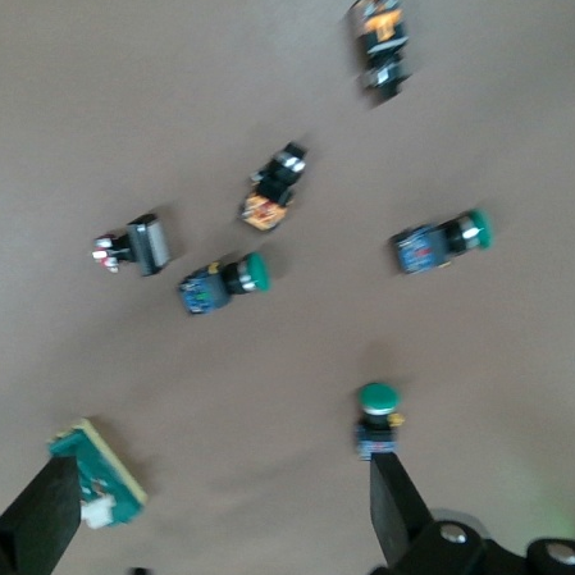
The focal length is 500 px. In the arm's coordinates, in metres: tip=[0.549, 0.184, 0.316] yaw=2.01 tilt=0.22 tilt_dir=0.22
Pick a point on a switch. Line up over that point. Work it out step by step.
Switch: at (97, 487)
Where the gripper would land: (258, 235)
Error right in the picture ≈ -0.170 m
Error up in the picture ≈ -0.258 m
Picture right, in the arm's axes = (cos(yaw), sin(yaw)) = (cos(2.01), sin(2.01)) = (-0.425, 0.905)
Picture up, in the arm's axes = (-sin(yaw), cos(yaw)) = (-0.905, -0.425)
Move = error right × picture right + error up × picture up = -0.170 × (-0.425, 0.905) + (-0.258) × (-0.905, -0.425) = (0.306, -0.044) m
Target = tip + move = (0.549, 0.184) + (0.306, -0.044) = (0.855, 0.140) m
Length of the move = √(0.306² + (-0.044)²) = 0.309 m
Lined up before moving (within 0.02 m)? 0.309 ≥ 0.02, so no
